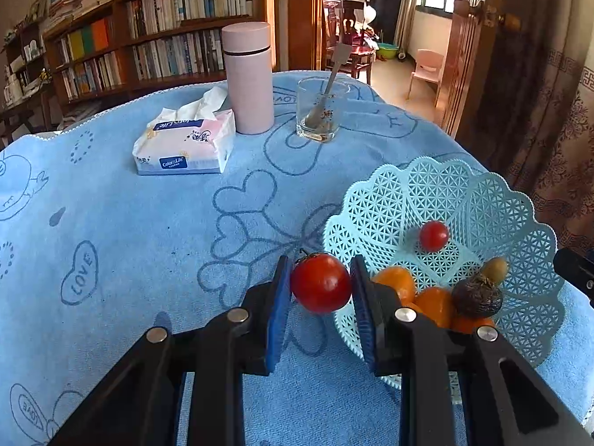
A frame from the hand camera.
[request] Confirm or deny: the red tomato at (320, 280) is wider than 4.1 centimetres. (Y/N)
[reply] N
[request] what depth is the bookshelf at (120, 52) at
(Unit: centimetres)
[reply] 104 centimetres
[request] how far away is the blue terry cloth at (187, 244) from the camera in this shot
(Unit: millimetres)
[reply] 242 millimetres
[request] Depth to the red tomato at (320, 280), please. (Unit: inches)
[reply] 4 inches
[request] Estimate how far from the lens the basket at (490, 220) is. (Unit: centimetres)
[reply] 24 centimetres
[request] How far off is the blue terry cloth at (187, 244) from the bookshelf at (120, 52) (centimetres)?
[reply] 149 centimetres
